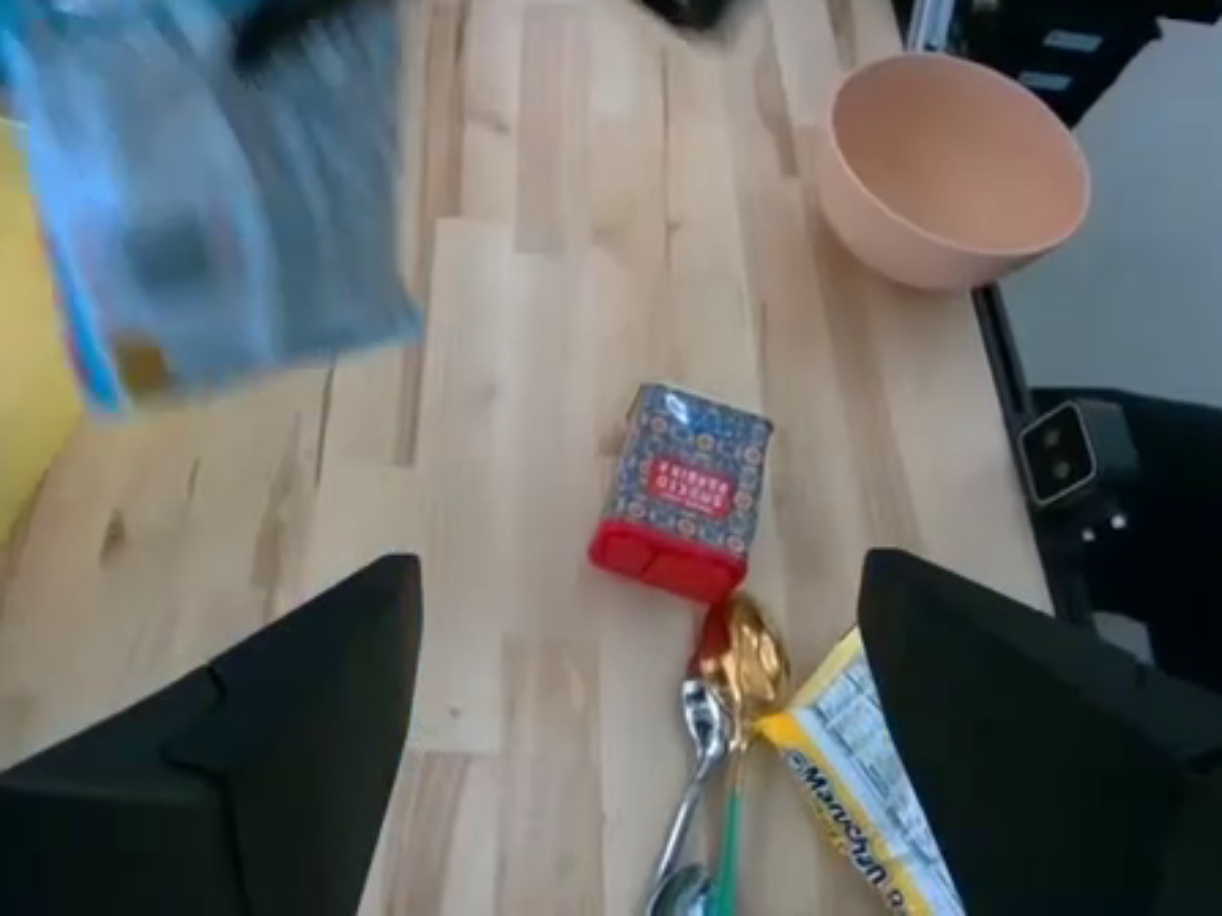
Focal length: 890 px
Say someone nudges the yellow-and-white crinkled noodle packet at column 870, row 780 straight toward the middle of the picture. Would it slide right or left?
=> left
If a hook dragged the smooth round pink bowl at column 958, row 165 horizontally until it reached the nearer side edge of the picture, would it move right or left?
=> right
